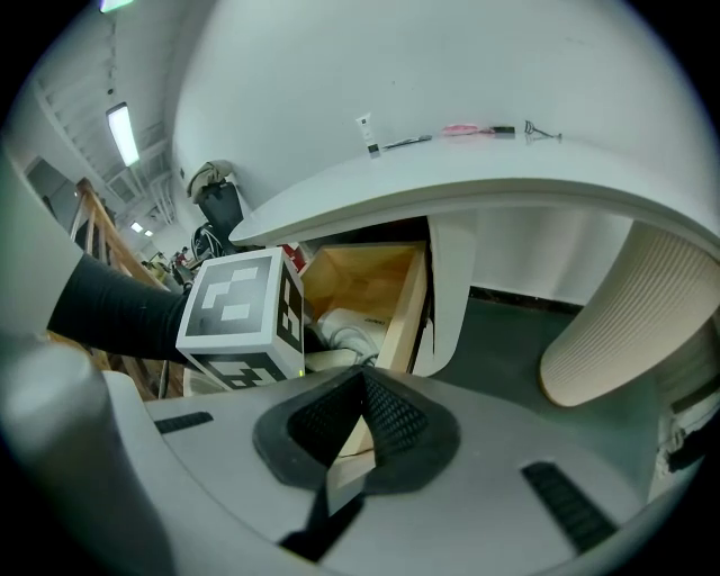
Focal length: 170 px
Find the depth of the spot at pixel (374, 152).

About 423 mm

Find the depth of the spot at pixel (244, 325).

About 75 mm

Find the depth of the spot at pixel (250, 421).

About 41 mm

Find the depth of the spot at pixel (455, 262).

About 254 mm

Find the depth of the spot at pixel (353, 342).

About 205 mm

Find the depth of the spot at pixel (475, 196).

About 74 mm

